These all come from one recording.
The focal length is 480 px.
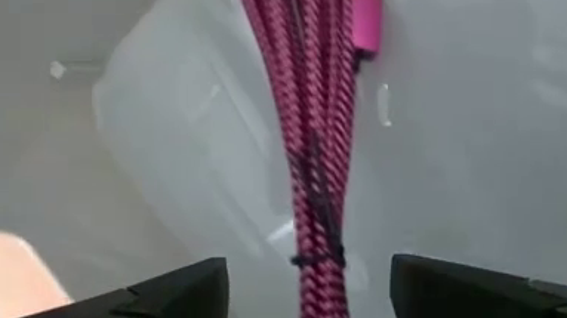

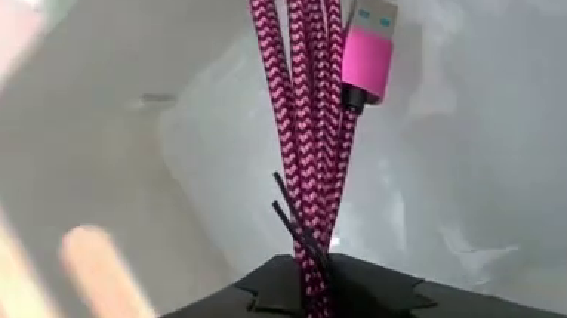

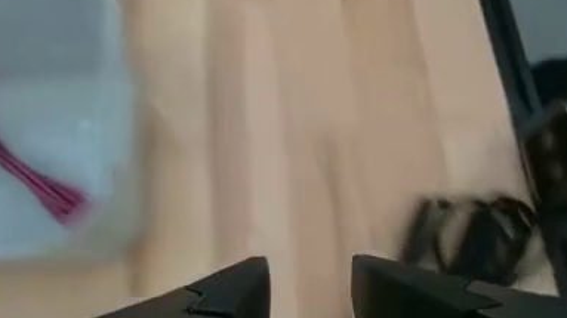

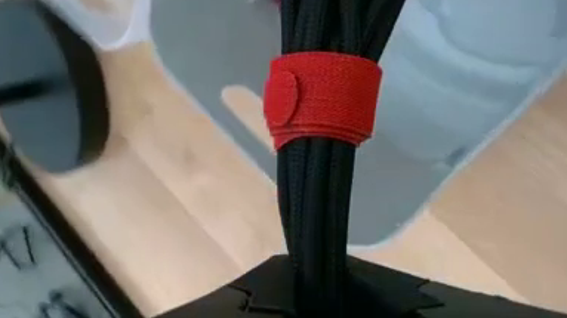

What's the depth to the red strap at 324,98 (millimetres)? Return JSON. {"estimate_mm": 89}
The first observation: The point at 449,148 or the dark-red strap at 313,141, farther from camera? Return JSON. {"estimate": "point at 449,148"}
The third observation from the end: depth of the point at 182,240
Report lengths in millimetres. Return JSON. {"estimate_mm": 189}
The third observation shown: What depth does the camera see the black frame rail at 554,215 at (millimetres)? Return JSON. {"estimate_mm": 259}
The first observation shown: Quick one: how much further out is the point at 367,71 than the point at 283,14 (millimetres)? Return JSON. {"estimate_mm": 27}
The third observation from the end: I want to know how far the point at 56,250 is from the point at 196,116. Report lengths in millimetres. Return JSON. {"estimate_mm": 81}
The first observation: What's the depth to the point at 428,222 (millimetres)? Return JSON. {"estimate_mm": 143}
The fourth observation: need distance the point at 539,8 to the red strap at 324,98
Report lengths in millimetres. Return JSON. {"estimate_mm": 148}
